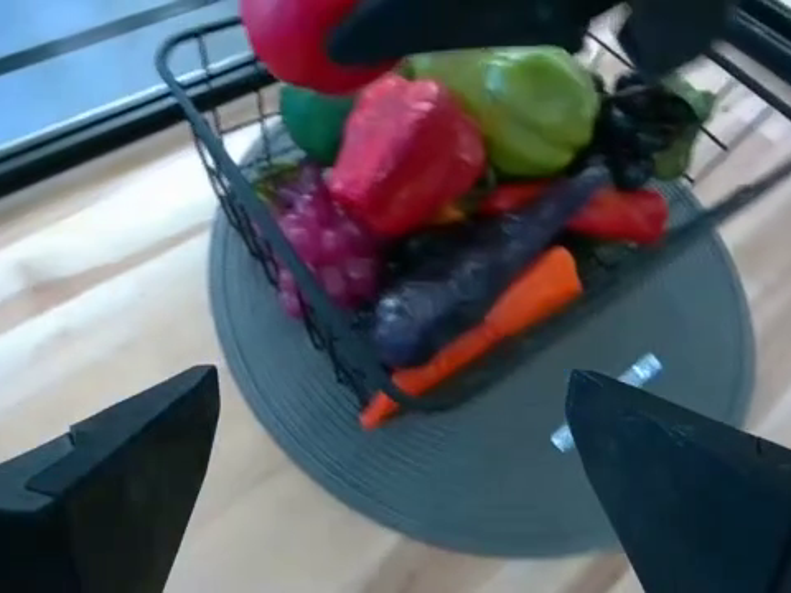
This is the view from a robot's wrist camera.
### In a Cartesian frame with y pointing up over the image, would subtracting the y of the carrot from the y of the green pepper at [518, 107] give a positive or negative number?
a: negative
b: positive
b

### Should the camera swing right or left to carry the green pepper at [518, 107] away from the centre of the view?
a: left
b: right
a

